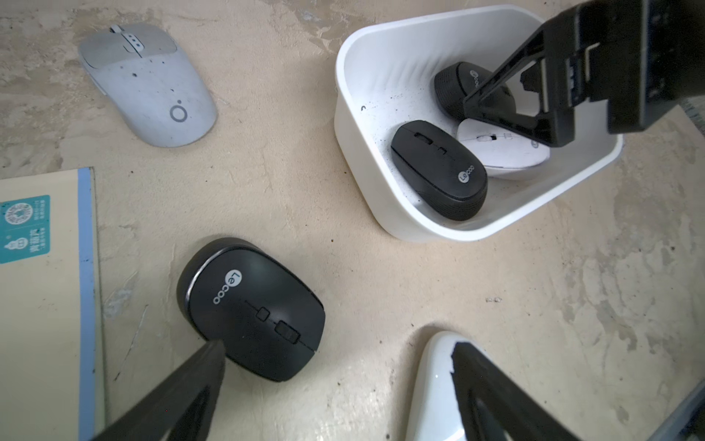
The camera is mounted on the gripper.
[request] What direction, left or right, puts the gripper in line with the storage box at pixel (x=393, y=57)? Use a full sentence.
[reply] The side of the gripper that the storage box at pixel (x=393, y=57) is on is the right.
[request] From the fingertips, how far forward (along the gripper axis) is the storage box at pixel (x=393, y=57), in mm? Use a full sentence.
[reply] In the gripper's forward direction, the gap from the tips to the storage box at pixel (x=393, y=57) measures 184 mm.
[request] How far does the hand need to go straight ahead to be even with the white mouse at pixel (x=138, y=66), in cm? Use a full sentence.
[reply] Depth-wise, along the approach, the white mouse at pixel (x=138, y=66) lies in front of the fingers by 12.3 cm.
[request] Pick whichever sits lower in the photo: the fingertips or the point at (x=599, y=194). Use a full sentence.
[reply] In the photo, the fingertips appear lower than the point at (x=599, y=194).
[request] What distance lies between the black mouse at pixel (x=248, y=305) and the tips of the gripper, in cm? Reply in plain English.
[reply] Straight-line range from the fingertips to the black mouse at pixel (x=248, y=305): 7.1 cm.
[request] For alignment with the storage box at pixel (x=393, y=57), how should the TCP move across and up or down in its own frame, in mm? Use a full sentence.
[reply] The sideways and vertical offset from the gripper's axis to the storage box at pixel (x=393, y=57) is 44 mm to the right and 105 mm up.
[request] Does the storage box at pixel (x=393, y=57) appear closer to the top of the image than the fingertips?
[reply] Yes.
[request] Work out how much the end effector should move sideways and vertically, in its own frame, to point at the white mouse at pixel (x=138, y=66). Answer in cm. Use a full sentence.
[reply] The in-plane displacement from the gripper axis to the white mouse at pixel (x=138, y=66) amounts to 13.3 cm to the left and 9.6 cm up.
